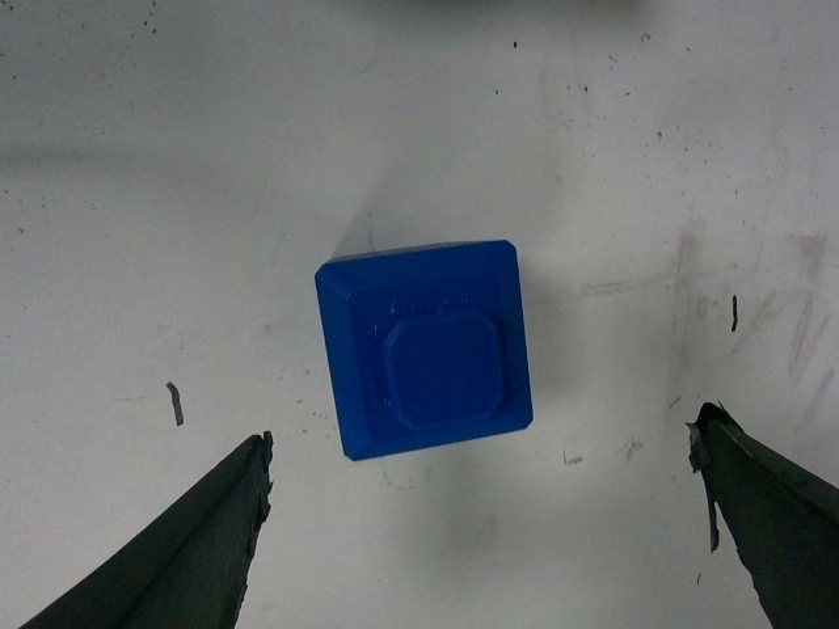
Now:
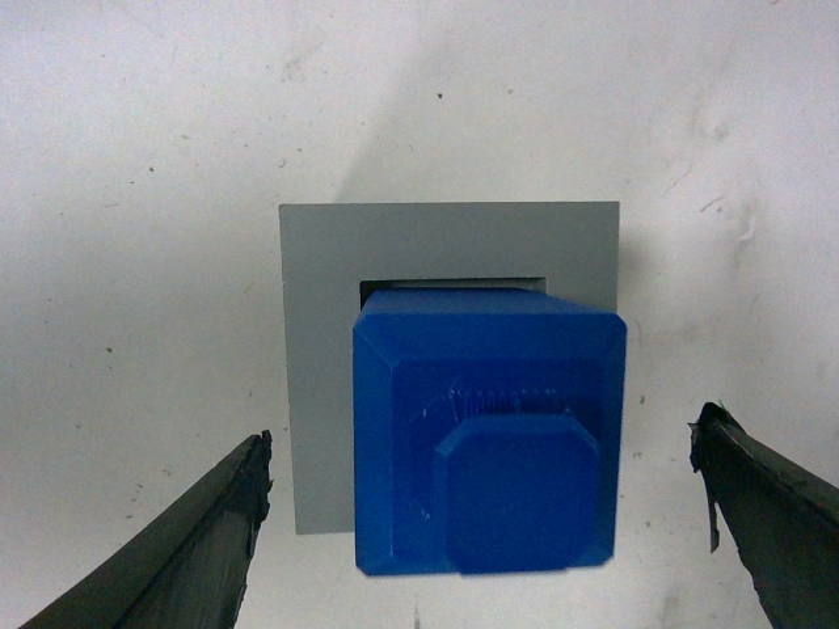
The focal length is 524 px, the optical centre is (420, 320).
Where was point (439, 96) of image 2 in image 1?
out of view
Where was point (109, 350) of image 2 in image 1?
out of view
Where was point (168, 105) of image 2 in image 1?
out of view
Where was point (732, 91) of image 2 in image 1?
out of view
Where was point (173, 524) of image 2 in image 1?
on the gripper
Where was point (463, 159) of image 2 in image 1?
out of view
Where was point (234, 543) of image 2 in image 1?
on the gripper
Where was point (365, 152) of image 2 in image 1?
out of view
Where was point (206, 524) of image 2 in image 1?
on the gripper
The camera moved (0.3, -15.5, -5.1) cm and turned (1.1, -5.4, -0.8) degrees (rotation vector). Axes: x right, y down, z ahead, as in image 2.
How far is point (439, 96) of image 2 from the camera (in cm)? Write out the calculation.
In image 1: out of view, so can't triangulate
Depth by eye ≈ 20.1 cm
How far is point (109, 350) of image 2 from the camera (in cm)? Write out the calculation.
In image 1: out of view, so can't triangulate
Depth by eye ≈ 20.3 cm
